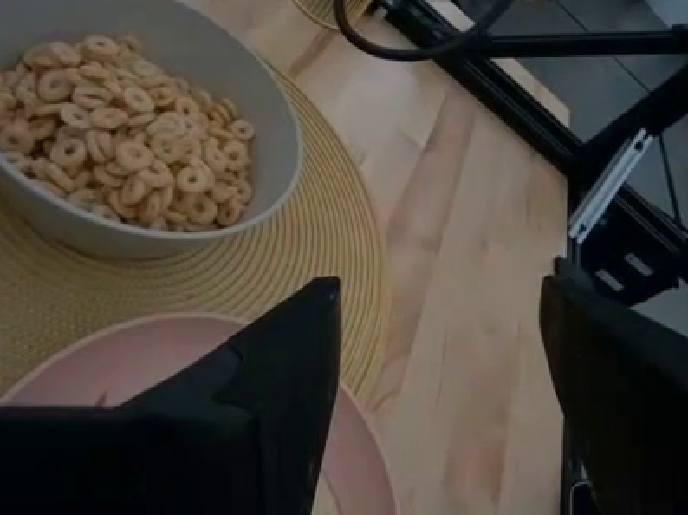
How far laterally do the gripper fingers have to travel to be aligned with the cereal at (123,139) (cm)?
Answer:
14.5 cm left, roughly.
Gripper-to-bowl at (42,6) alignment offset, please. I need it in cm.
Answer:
19.2 cm left and 5.5 cm up.
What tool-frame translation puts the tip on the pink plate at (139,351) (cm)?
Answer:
Move the gripper 13.1 cm left, 9.6 cm down and 12.5 cm forward.
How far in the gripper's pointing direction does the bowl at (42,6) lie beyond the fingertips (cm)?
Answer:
Roughly 20.3 cm ahead of the tips.
